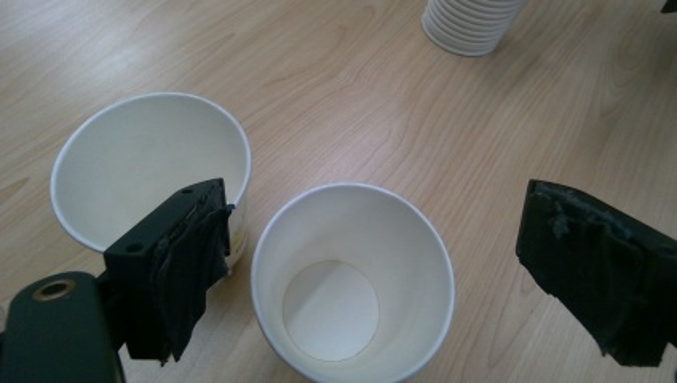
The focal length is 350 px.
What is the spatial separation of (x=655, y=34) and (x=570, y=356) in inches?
14.14

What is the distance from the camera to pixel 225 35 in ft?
0.930

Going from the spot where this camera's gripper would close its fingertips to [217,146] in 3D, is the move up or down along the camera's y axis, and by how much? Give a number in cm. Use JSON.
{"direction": "up", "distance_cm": 2.4}

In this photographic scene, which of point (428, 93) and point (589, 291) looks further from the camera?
point (428, 93)

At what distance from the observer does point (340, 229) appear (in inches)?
6.66

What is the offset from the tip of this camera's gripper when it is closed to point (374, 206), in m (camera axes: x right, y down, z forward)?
(0.005, 0.004, 0.036)

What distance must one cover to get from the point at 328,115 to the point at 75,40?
202 millimetres

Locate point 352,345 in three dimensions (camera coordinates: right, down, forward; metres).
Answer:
(0.007, 0.082, 0.184)

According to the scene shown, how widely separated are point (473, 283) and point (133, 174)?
0.195 m

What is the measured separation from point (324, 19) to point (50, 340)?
12.24 inches

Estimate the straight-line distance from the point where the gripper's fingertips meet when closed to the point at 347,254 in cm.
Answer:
8.8

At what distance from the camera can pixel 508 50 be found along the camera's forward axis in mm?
316

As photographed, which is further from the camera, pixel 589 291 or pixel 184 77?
pixel 184 77

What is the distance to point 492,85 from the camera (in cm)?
29.2

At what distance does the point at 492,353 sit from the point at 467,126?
159 mm

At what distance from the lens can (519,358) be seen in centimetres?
19.1

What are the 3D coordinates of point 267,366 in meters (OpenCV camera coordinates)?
(-0.036, 0.089, 0.175)

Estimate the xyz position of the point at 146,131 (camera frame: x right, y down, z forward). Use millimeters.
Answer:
(-87, -27, 155)

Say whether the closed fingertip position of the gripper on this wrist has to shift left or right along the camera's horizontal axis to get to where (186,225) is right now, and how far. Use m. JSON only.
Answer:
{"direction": "left", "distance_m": 0.042}

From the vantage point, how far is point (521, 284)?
8.31 inches

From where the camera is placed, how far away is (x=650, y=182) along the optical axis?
262 mm

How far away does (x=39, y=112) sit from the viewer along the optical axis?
0.229m

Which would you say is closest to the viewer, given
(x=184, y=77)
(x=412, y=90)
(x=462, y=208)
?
(x=462, y=208)

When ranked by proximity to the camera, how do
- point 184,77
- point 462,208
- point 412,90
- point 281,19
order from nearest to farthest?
point 462,208, point 184,77, point 412,90, point 281,19

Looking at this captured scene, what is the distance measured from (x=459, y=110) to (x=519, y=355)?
175 mm

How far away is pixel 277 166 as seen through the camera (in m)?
0.231

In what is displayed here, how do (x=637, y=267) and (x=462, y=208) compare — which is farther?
(x=462, y=208)
